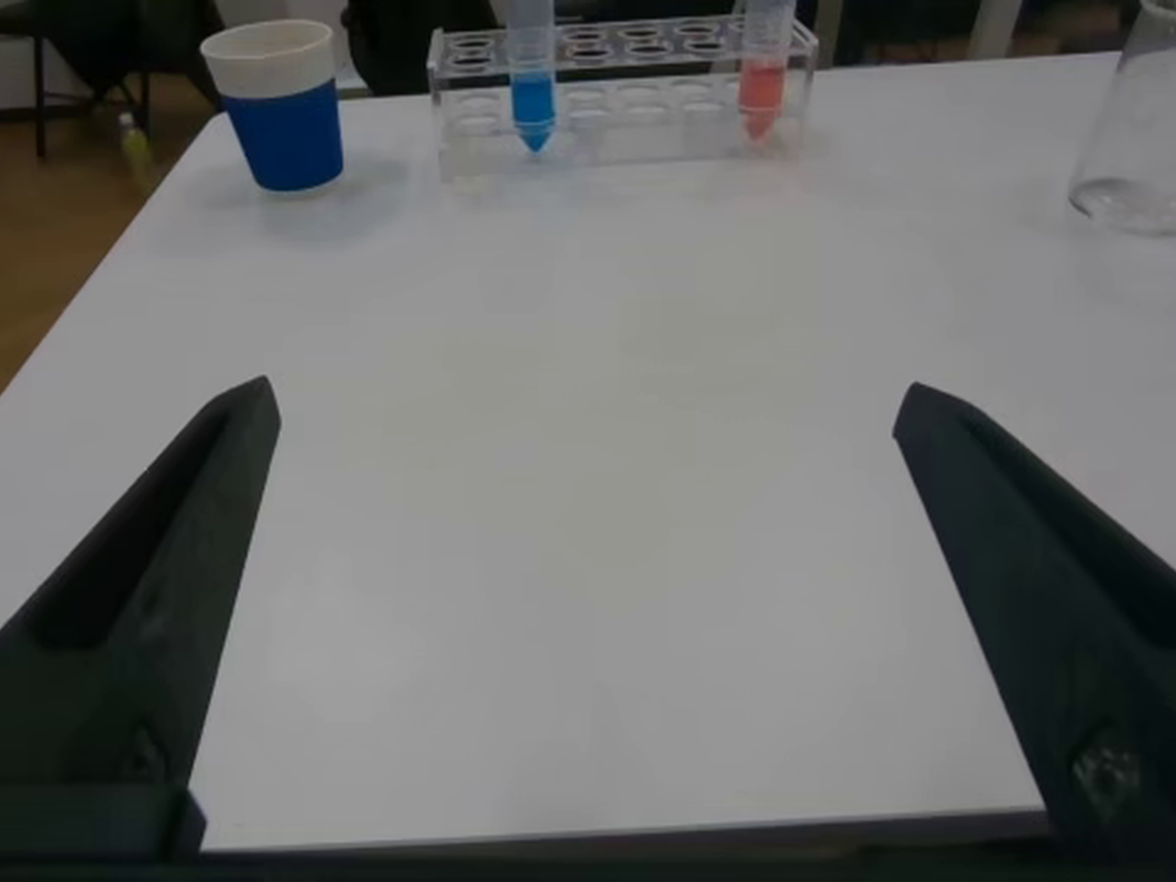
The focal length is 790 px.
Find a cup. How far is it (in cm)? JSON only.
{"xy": [297, 135], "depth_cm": 47.7}
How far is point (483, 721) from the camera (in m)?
0.239
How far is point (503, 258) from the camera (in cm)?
43.8
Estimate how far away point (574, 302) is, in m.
0.403
